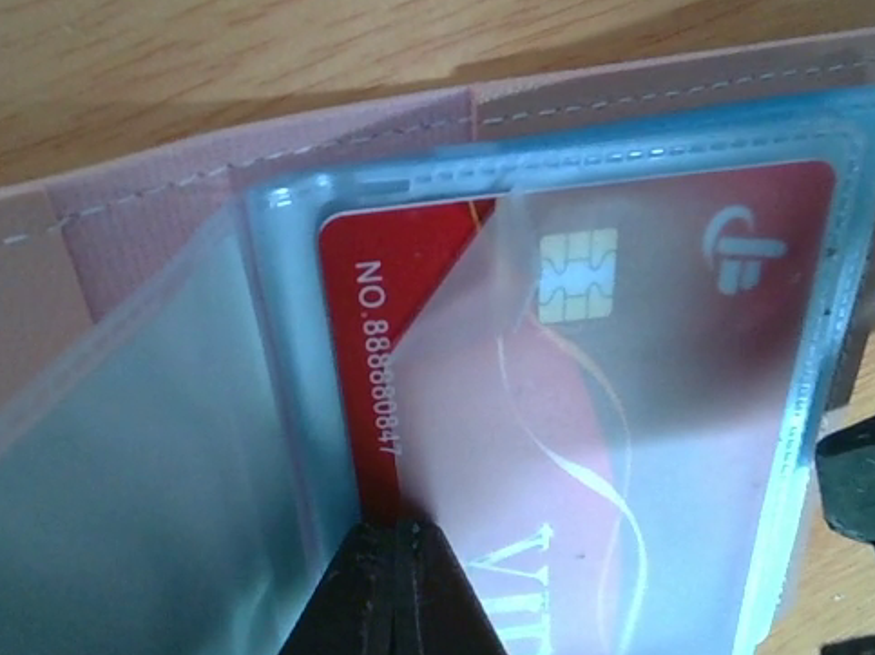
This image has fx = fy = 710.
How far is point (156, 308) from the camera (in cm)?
7.4
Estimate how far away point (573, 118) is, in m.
0.078
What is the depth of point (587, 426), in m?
0.087
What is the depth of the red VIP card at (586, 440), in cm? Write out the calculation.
Real size ≈ 5.4 cm
Opposite edges: (355, 467), (782, 419)
Size in pixels = √((782 - 355)² + (467 - 419)²) = 430 px
Distance from the camera = focal length · real size / size in pixels = 710 · 5.4 / 430 = 8.9 cm
